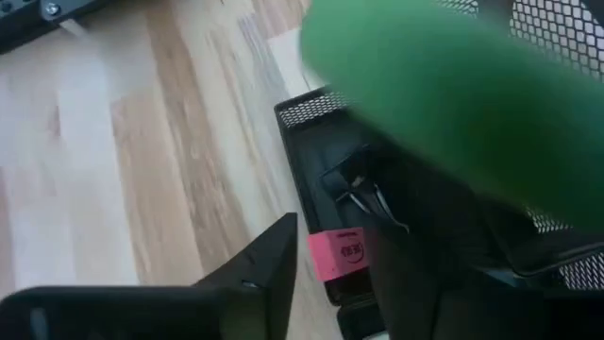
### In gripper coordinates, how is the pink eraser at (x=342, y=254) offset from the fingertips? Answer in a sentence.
Shift 8 mm right, 28 mm down and 21 mm forward.

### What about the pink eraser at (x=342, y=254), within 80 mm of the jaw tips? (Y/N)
Y

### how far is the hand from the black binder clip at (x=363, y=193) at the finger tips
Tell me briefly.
64 mm.

